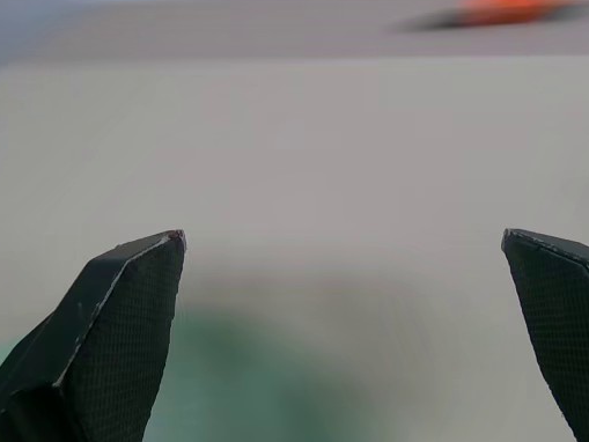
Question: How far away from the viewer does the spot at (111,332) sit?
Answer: 6.8 centimeters

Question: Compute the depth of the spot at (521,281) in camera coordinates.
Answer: 9.4 centimeters

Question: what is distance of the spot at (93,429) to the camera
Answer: 6.3 centimeters

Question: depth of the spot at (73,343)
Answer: 6.1 centimeters

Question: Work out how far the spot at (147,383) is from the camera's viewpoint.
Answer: 8.0 centimeters

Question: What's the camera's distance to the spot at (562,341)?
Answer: 7.9 centimeters

